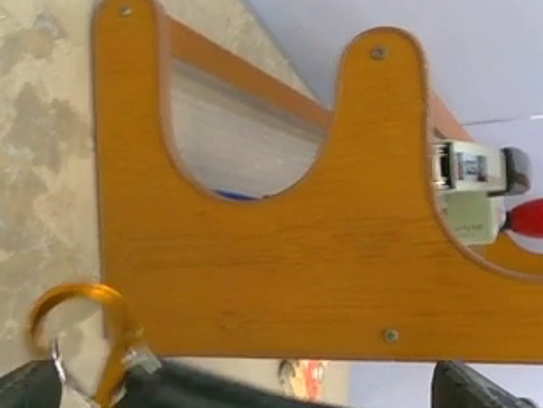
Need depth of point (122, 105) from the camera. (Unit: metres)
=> 0.364 metres or so.
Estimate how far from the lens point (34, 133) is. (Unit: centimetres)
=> Maybe 32.8 centimetres.
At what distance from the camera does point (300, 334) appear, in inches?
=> It's 12.5 inches away.
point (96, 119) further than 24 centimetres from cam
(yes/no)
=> yes
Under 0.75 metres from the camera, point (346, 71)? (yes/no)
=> yes
